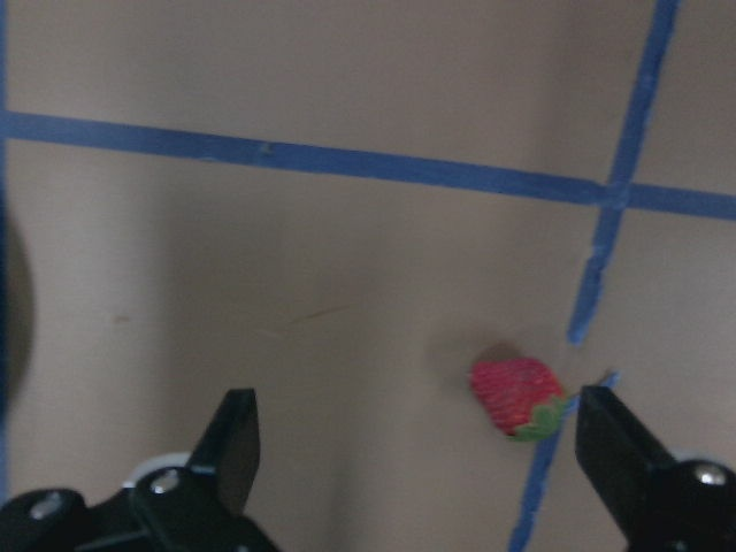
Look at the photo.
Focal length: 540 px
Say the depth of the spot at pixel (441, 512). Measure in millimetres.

251

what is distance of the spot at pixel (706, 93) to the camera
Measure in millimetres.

203

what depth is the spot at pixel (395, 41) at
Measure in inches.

7.7

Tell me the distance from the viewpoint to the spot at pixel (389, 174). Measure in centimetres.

20.8

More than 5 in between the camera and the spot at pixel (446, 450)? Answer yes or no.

Yes

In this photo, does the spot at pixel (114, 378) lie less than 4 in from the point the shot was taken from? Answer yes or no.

No

